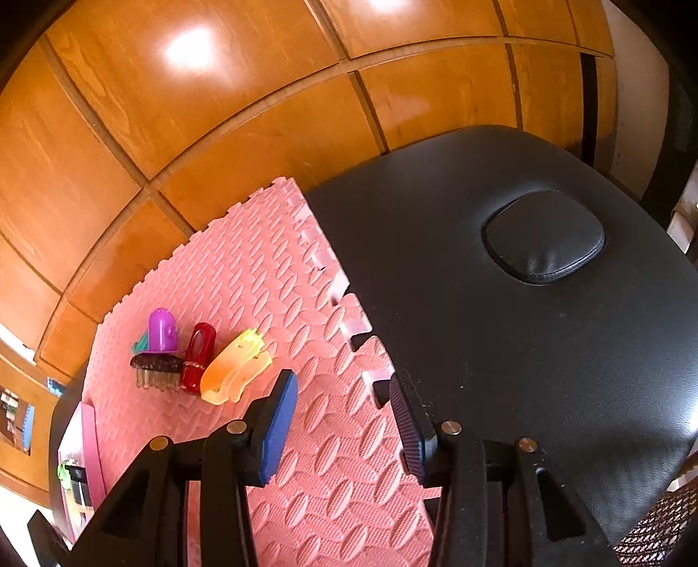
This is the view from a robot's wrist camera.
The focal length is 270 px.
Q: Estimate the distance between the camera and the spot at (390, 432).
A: About 14.9cm.
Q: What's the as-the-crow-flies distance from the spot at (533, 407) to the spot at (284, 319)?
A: About 21.4cm.
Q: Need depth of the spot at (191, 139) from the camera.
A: About 31.7cm.
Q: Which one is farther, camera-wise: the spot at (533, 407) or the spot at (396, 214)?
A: The spot at (396, 214).
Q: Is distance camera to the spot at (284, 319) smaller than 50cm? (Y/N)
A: Y.
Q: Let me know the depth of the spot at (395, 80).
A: About 33.4cm.
